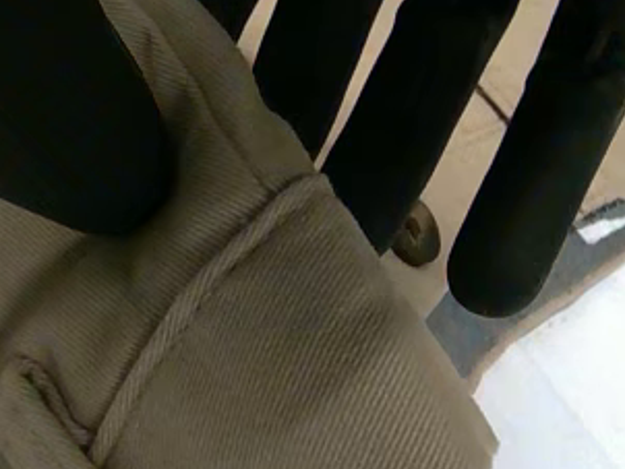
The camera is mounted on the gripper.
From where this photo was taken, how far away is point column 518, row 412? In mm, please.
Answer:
Estimated at 206 millimetres.
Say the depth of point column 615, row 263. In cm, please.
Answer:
26.7 centimetres from the camera.
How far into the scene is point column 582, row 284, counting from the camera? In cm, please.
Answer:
The camera is 25.0 centimetres from point column 582, row 284.
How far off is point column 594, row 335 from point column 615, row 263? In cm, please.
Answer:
~3.5 centimetres
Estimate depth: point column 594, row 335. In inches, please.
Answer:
9.5 inches, roughly.
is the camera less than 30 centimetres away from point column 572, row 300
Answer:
Yep.
